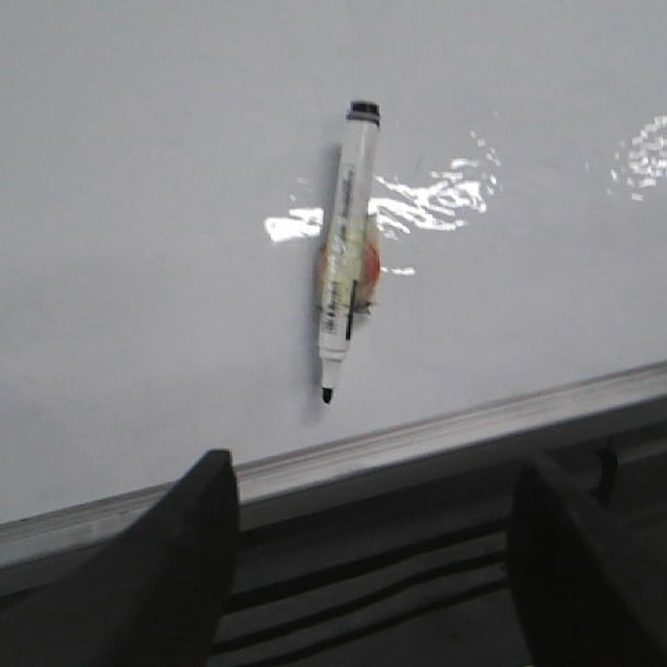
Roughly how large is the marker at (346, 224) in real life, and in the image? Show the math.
Physical span ~ 13.4 cm
Endpoints: (325, 402), (362, 101)
Span in the image = sqrt((362 - 325)**2 + (402 - 101)**2) = 303 px
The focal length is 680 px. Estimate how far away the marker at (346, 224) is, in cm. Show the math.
Depth = focal length * physical span / span in the image = 680 * 13.4 / 303 = 30.1 cm
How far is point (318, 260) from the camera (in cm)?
31.8
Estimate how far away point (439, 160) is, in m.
0.33
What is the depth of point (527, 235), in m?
0.34
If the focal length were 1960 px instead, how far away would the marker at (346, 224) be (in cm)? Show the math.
Depth = focal length * physical span / span in the image = 1960 * 13.4 / 303 = 86.7 cm
